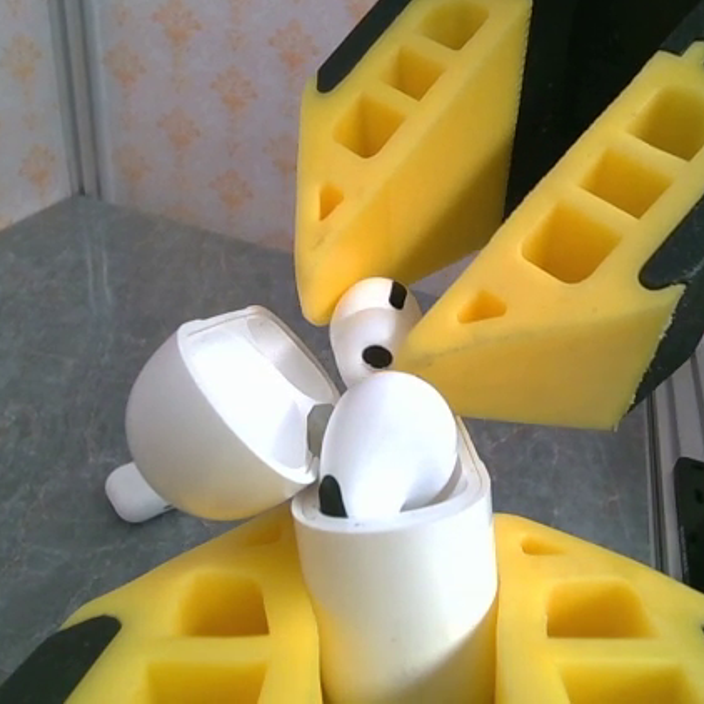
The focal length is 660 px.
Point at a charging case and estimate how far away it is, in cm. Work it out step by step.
Pixel: (229, 402)
Opposite edges: (164, 342), (294, 494)
Apparent span = √((294 − 164)² + (494 − 342)²) = 200 px
True span ≈ 2.0 cm
Depth = focal length × true span / apparent span = 660 × 2.0 / 200 = 6.6 cm
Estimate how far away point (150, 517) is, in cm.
43.5
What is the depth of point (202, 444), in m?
0.060
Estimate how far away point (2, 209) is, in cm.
74.6
